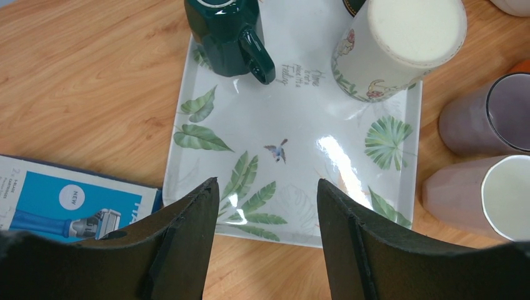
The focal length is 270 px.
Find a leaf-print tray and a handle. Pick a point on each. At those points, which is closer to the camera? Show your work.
Leaf-print tray: pixel (273, 137), depth ~ 34.7 cm
Handle: pixel (260, 64), depth ~ 29.5 cm
Depths: 29.5 < 34.7
Closer: handle
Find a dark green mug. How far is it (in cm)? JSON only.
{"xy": [223, 20], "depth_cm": 25.2}
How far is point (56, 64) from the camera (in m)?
0.350
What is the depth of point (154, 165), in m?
0.341
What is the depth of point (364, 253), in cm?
7.8
